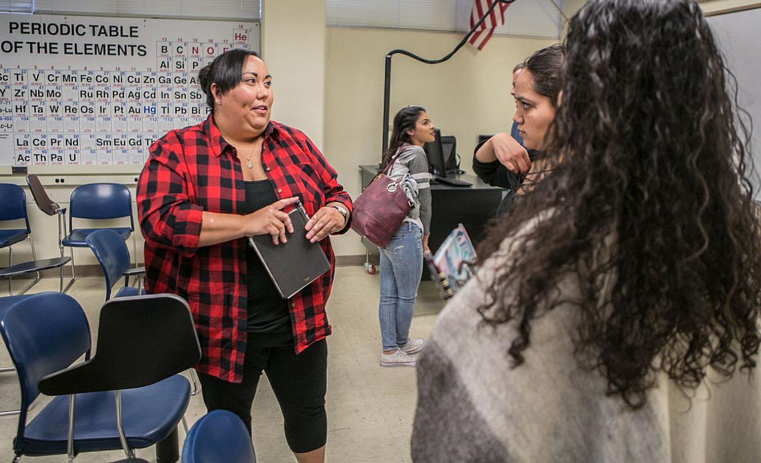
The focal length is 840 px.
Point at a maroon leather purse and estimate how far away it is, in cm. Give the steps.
Location: (380, 209)
Edge pixels: (370, 241), (400, 148)
Apparent span = sqrt((400 - 370)^2 + (241 - 148)^2) = 98 px
Physical span: about 48.6 cm
Distance from the camera = focal length * physical span / apparent span = 840 * 48.6 / 98 = 416.6 cm
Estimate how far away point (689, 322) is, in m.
1.935
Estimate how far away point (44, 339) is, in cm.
309.4
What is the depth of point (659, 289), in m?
1.916
